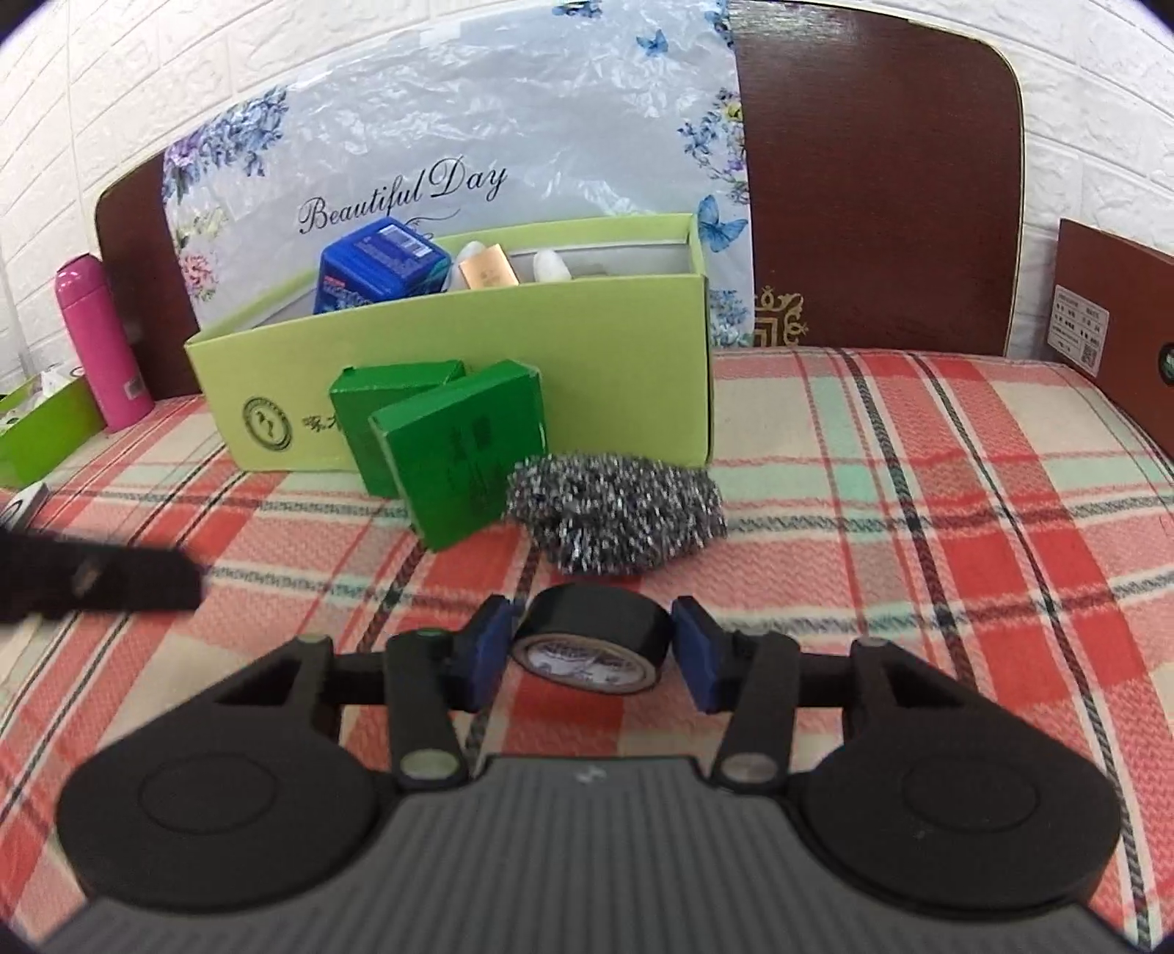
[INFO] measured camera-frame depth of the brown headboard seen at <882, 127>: 25.9 cm
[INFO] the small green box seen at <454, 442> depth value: 19.9 cm
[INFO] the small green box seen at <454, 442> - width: 6.3 cm
